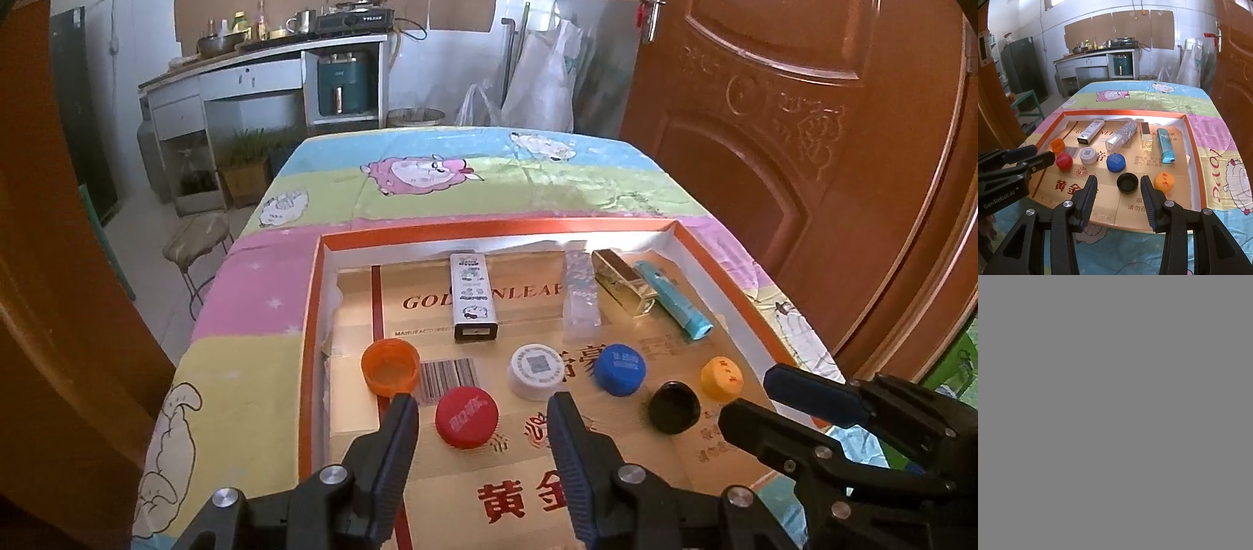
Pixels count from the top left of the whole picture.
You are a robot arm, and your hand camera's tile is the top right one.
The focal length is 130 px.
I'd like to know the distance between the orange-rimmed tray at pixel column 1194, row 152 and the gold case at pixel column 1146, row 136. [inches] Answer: 3.5
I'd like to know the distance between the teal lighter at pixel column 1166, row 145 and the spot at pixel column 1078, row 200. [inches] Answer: 6.9
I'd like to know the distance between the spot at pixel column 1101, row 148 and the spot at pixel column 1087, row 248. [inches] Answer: 6.7
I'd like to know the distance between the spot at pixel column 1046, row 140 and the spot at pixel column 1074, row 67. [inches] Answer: 67.3
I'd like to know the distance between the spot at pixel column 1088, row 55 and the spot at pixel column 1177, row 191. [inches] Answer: 68.1
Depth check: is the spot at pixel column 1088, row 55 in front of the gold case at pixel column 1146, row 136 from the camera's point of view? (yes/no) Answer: No
